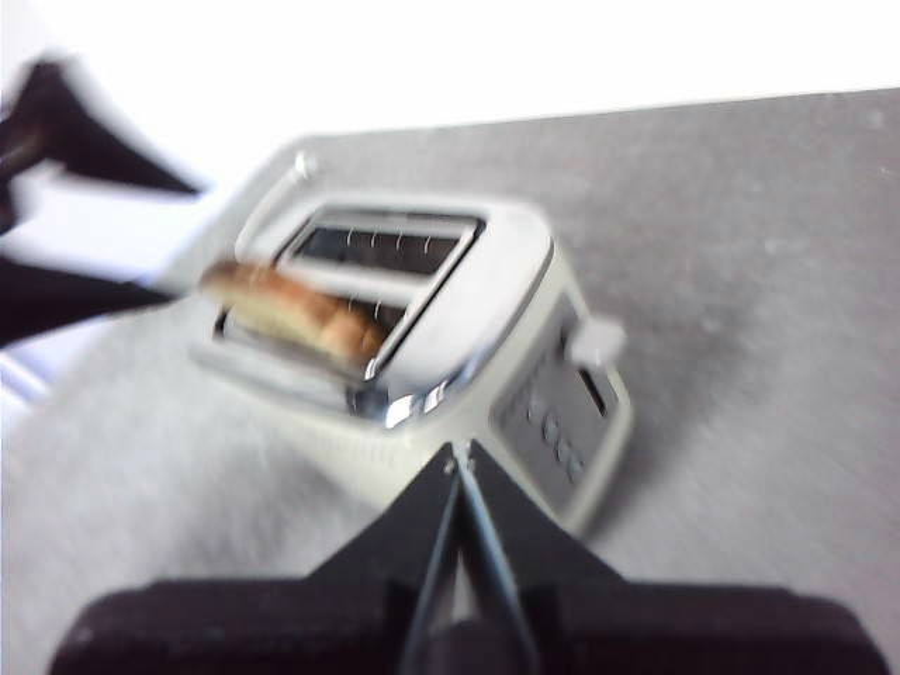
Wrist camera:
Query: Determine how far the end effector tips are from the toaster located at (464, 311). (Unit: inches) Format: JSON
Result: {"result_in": 7.3}
